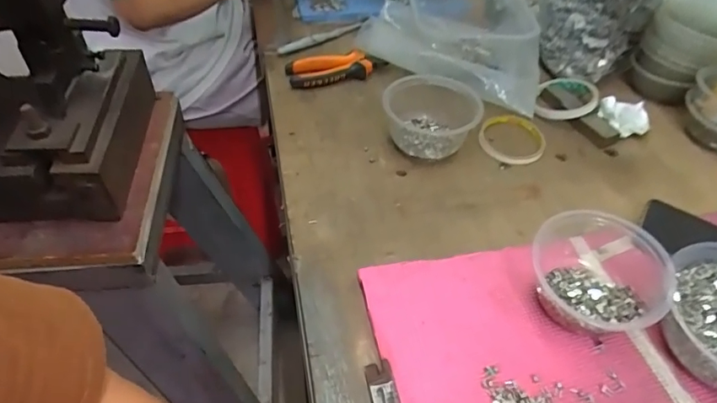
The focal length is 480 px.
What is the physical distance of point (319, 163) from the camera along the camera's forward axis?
56.6cm

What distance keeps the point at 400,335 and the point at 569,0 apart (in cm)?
55.0

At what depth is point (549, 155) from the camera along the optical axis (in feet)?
1.962

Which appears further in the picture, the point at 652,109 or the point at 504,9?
the point at 504,9

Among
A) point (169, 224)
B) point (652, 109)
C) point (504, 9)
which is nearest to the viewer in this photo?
point (652, 109)

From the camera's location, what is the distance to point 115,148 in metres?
0.607

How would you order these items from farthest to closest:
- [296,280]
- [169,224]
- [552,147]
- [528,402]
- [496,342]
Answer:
[169,224], [552,147], [296,280], [496,342], [528,402]

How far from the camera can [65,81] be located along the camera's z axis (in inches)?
20.19

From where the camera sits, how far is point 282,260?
4.267 feet

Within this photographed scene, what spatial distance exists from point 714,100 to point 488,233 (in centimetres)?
34.3

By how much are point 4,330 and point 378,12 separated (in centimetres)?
69.3

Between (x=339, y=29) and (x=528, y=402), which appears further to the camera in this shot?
(x=339, y=29)

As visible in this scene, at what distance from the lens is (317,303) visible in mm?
447

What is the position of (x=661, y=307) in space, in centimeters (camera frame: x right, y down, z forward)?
(23.6, 8.2, 37.5)

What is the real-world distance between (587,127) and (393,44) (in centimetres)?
29.2

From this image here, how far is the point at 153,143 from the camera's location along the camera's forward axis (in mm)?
651

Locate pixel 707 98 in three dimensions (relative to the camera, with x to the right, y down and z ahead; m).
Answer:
(0.441, -0.131, 0.609)

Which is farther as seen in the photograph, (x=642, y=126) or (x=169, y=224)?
(x=169, y=224)

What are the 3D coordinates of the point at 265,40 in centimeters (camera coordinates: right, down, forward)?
(-13.5, -23.5, 69.9)

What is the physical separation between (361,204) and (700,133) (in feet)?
1.486

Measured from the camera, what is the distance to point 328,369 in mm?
403

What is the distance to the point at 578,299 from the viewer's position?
41.6 cm

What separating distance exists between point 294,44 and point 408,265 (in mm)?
426
